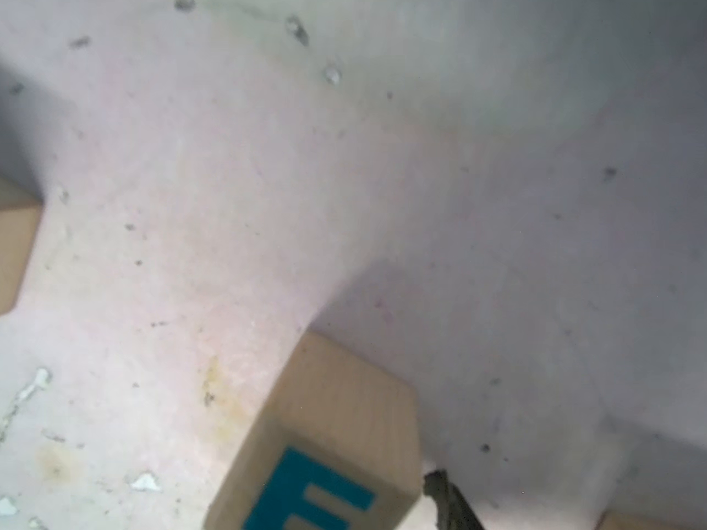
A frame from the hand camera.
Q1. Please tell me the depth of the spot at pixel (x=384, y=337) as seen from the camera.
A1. 7.9 centimetres

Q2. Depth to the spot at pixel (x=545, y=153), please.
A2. 6.8 centimetres

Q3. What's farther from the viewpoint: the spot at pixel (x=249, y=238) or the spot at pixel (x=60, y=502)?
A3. the spot at pixel (x=60, y=502)

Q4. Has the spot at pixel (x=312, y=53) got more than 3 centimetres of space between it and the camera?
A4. yes

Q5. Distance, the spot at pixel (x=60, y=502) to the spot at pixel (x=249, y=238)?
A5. 9.3 centimetres

